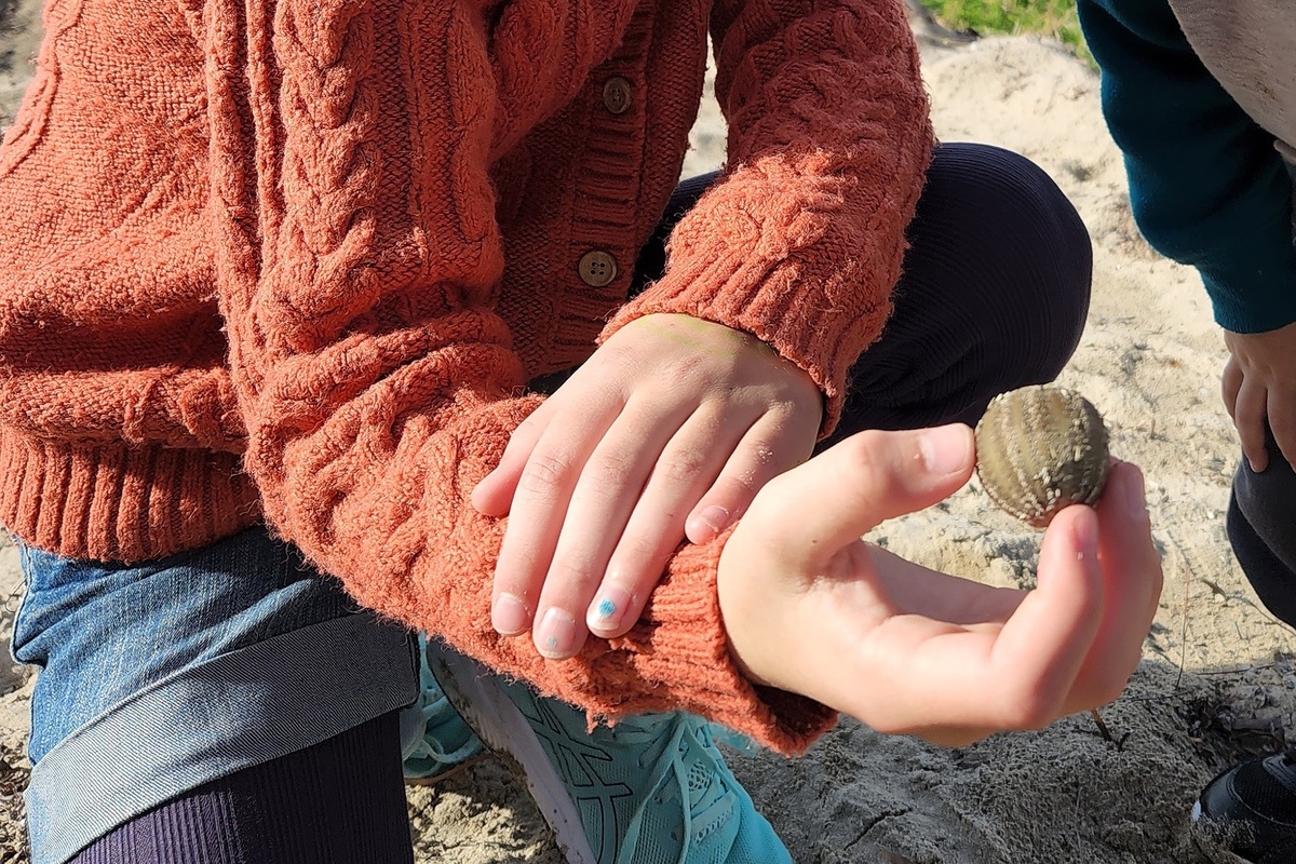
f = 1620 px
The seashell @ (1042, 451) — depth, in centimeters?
44.3 cm
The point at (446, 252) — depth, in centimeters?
52.7 cm
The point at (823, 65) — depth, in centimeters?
62.4 cm
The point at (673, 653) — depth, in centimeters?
44.2 cm
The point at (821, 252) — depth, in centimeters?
55.3 cm
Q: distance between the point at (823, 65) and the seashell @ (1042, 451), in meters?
0.242 m
